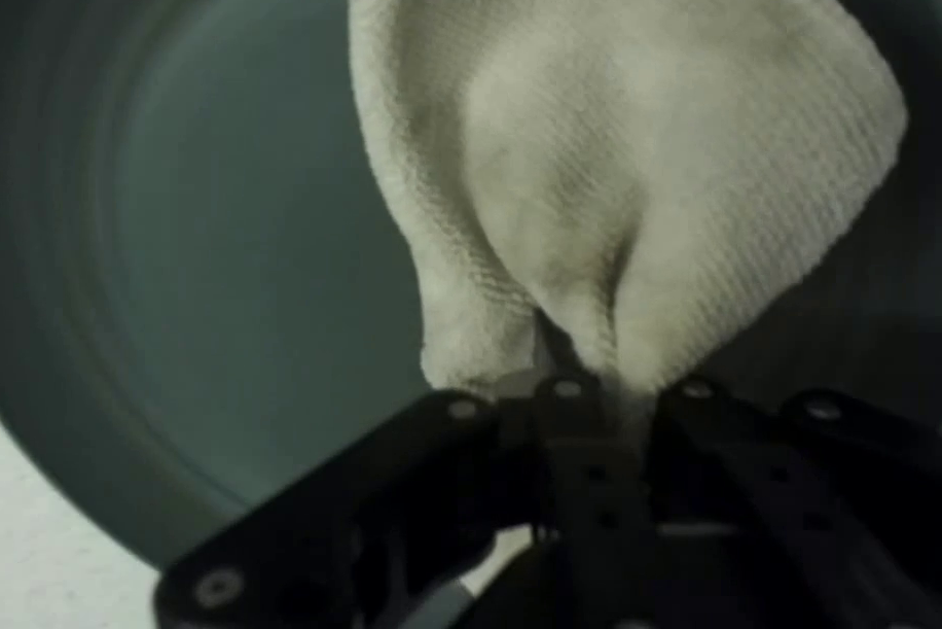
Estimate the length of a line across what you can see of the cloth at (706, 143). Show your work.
Real size ≈ 10.1 cm
Endpoints: (365, 143), (900, 143)
Apparent size = 900 - 365 = 535 px
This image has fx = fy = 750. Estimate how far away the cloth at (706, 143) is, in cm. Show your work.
Distance = focal length · real size / apparent size = 750 · 10.1 / 535 = 14.2 cm
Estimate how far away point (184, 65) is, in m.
0.19
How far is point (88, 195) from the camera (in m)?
0.21
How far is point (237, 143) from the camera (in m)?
0.20
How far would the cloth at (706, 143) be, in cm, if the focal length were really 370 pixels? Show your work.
Distance = focal length · real size / apparent size = 370 · 10.1 / 535 = 7.0 cm
